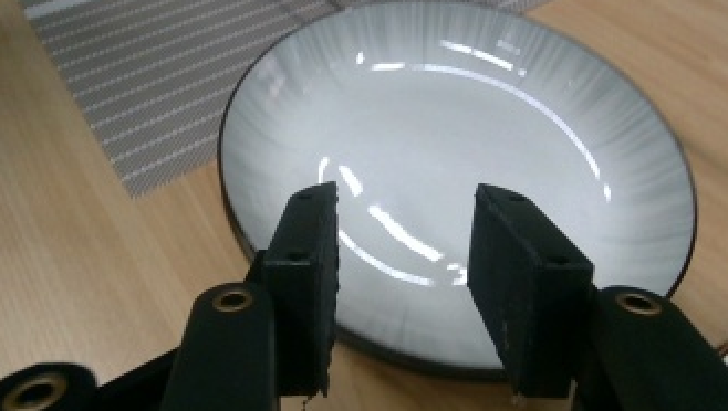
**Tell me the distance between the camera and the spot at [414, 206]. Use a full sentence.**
Measured from the camera, the spot at [414, 206] is 8.0 inches away.

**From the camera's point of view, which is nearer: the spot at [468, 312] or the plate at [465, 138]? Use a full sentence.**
Between the spot at [468, 312] and the plate at [465, 138], the lens is nearest to the spot at [468, 312].

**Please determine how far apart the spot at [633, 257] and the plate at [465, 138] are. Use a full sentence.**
From the spot at [633, 257] to the plate at [465, 138] it is 3.4 inches.

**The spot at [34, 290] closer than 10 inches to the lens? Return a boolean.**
True

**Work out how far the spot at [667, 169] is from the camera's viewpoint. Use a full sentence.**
The distance from the camera to the spot at [667, 169] is 7.4 inches.

